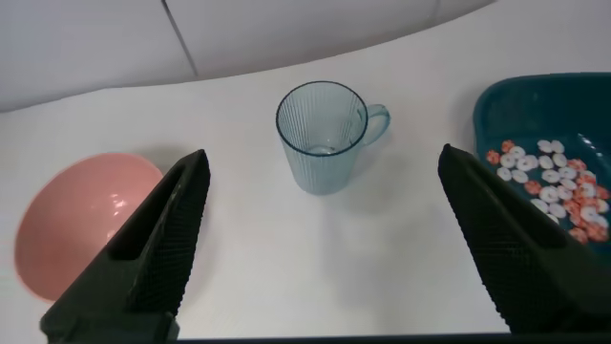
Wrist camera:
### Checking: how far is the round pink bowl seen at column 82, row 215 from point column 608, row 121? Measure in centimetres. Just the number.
59.5

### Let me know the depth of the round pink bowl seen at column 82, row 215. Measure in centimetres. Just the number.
34.1

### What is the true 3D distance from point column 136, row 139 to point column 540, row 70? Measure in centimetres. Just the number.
57.0

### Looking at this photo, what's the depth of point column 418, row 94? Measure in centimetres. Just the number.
42.4

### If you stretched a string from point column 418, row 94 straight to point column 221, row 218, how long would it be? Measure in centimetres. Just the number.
30.9

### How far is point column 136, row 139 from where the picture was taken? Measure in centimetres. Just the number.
42.3

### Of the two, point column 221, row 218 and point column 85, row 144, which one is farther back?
point column 85, row 144

